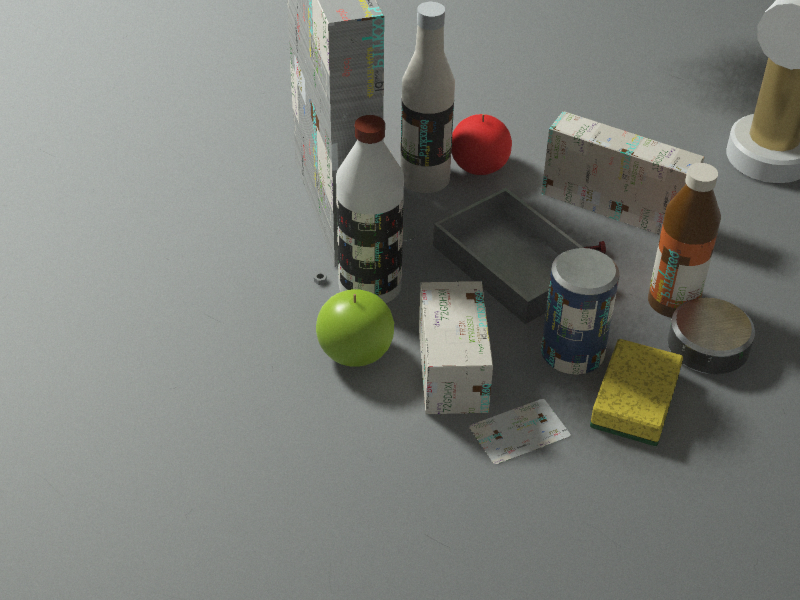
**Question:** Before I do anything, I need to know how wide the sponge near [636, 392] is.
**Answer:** 7 cm

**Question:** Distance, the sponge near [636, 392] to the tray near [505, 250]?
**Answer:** 26 cm

